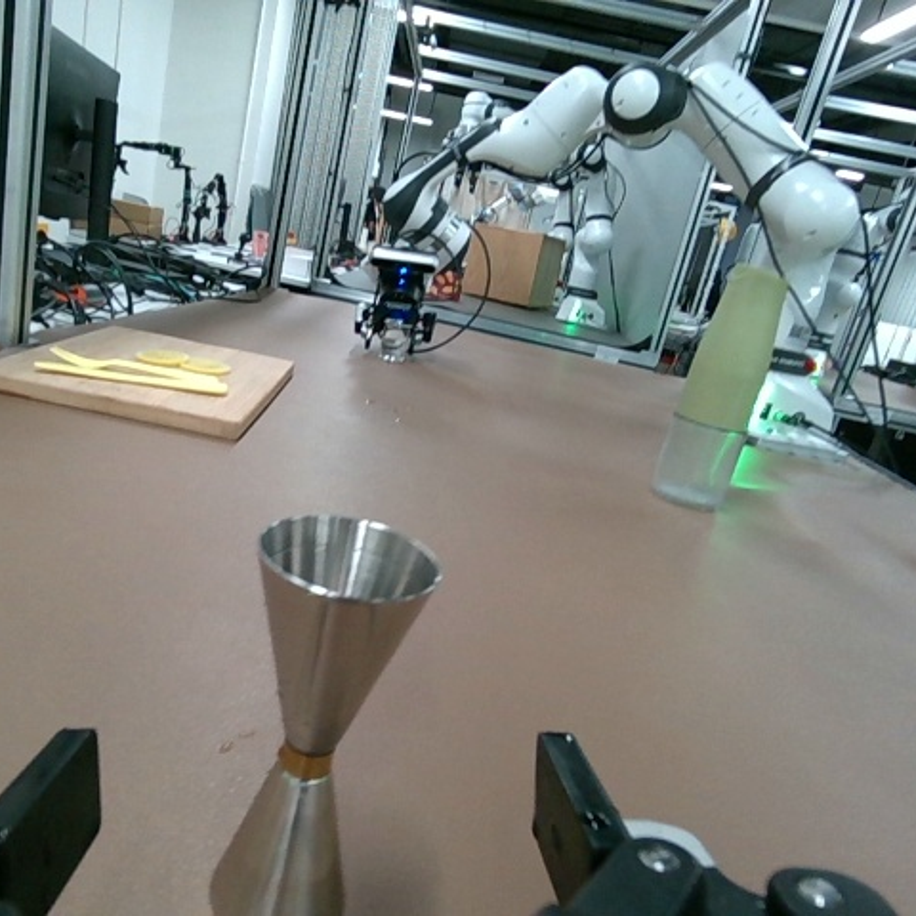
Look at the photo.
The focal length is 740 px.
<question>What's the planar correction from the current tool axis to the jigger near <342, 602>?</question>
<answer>Right 0.5 centimetres, up 3.1 centimetres</answer>
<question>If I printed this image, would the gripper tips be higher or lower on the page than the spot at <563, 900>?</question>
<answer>Higher</answer>
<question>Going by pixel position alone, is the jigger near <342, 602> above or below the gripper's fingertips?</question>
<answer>Above</answer>
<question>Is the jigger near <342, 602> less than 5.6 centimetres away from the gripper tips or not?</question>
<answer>Yes</answer>
